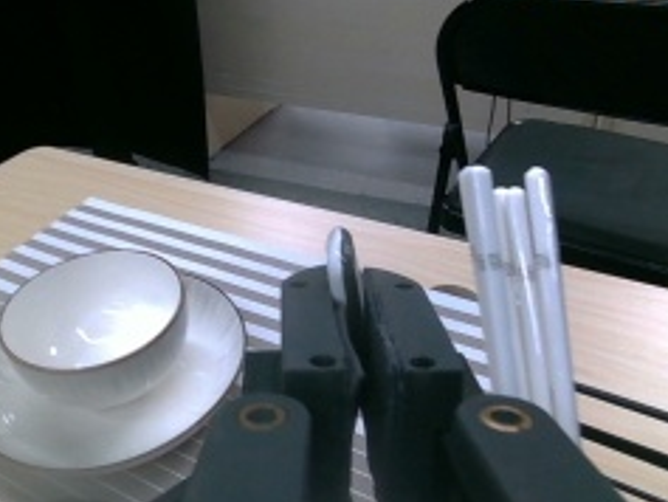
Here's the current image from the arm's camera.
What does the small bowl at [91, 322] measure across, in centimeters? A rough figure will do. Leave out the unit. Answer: 11
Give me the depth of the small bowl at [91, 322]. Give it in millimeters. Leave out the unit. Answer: 415
